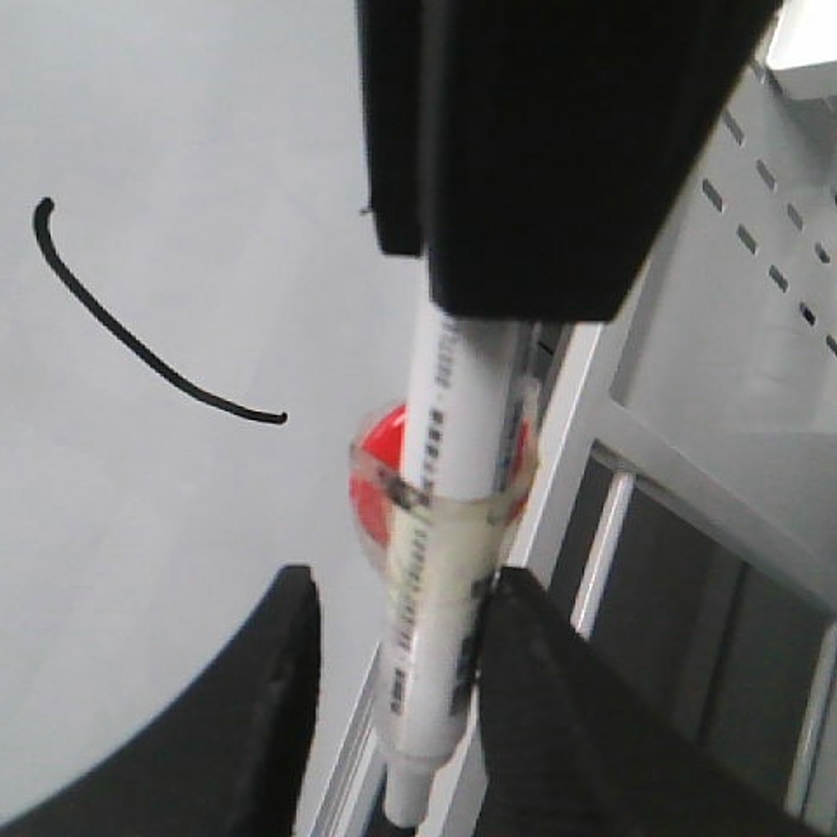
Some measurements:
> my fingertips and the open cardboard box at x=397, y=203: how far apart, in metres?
no open cardboard box visible
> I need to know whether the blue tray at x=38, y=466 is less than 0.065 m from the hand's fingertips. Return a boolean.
not found
